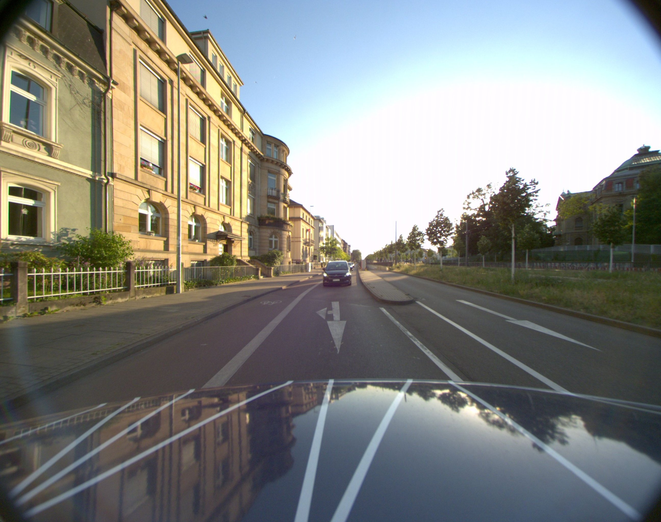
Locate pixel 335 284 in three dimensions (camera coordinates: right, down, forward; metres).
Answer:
(0.24, 1.35, 14.71)

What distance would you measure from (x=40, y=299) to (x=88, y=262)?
14.1ft

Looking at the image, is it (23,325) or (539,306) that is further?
(539,306)

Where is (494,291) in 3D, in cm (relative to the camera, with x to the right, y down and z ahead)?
(752, 128, 1071)

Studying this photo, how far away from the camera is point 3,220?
24.8 ft

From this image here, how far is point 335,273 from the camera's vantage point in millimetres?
15065

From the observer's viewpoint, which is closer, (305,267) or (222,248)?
(222,248)

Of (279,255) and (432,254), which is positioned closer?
(279,255)

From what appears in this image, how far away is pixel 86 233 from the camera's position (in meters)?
9.87

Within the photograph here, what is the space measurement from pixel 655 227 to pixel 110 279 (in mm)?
63019

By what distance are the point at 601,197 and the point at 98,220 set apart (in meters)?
83.0

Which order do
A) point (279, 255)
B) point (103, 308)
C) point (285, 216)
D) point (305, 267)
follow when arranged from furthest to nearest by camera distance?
point (305, 267) → point (285, 216) → point (279, 255) → point (103, 308)

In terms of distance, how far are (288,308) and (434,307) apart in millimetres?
5128

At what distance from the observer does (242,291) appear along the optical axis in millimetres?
12093

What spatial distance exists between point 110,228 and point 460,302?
51.0 feet

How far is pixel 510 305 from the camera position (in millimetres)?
7802

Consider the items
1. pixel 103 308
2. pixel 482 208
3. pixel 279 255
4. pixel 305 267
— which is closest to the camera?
pixel 103 308

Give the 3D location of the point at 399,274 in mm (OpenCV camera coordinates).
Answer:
(7703, 1261, 26397)

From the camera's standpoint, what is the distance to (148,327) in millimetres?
5642

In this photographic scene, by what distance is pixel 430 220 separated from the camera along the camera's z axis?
2194cm

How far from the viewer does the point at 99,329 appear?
5360mm

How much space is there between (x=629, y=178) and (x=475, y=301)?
241 ft

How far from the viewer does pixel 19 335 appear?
479 centimetres
